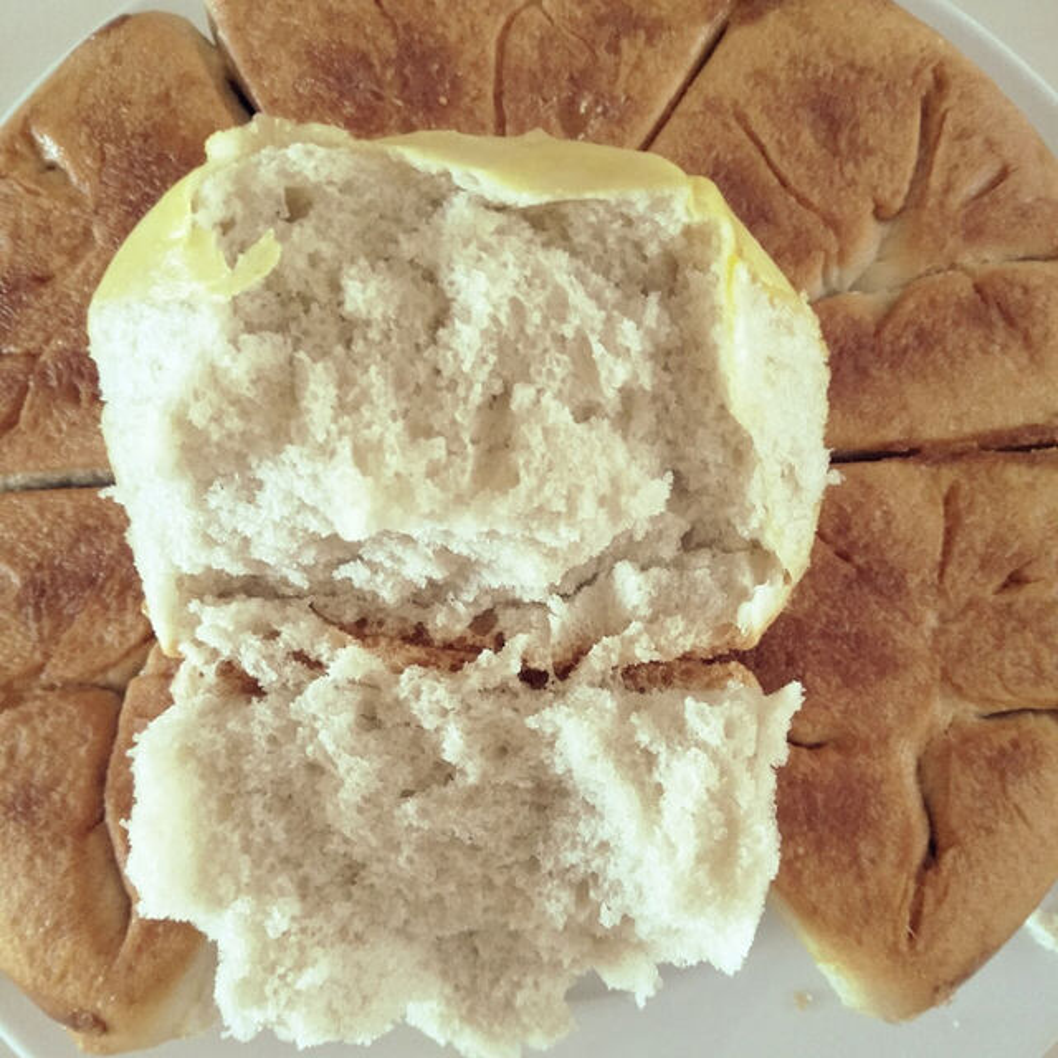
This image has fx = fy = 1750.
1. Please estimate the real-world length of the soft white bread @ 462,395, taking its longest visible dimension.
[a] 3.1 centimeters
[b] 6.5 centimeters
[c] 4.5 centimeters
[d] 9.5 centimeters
[d]
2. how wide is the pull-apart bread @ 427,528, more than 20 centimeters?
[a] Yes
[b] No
[b]
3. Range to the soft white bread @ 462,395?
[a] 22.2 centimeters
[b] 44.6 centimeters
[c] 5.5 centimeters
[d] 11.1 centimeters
[a]
